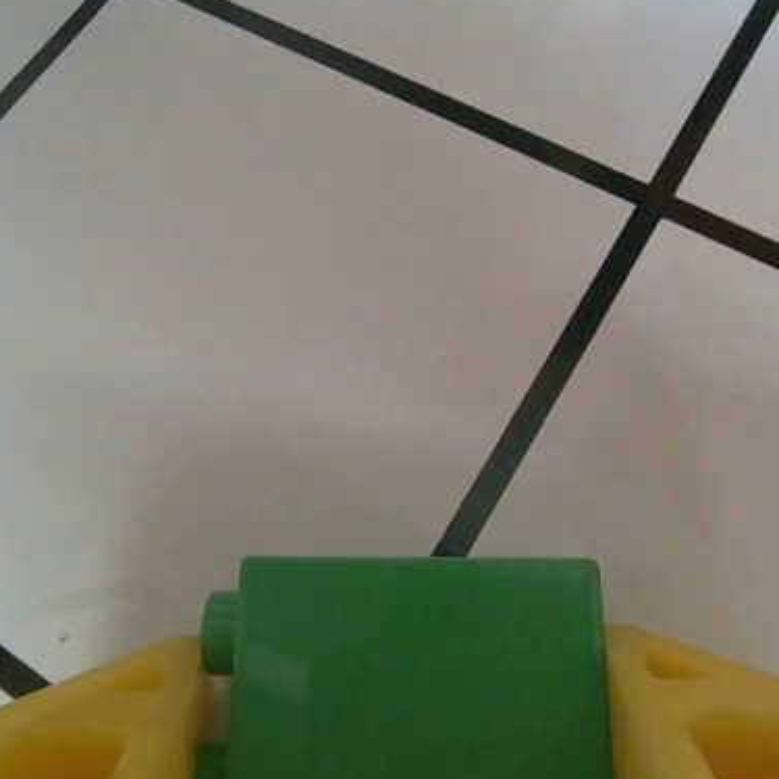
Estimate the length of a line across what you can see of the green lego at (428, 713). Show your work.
Real size ≈ 3.5 cm
Opposite edges: (231, 713), (607, 713)
Apparent size = 607 − 231 = 376 px
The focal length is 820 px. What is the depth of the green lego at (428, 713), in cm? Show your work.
Distance from the camera = focal length × real size / apparent size = 820 × 3.5 / 376 = 7.6 cm
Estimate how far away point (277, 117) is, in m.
0.127
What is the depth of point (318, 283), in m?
0.117
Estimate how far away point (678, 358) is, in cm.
10.8
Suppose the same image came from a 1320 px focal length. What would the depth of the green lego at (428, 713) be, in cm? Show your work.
Distance from the camera = focal length × real size / apparent size = 1320 × 3.5 / 376 = 12.3 cm
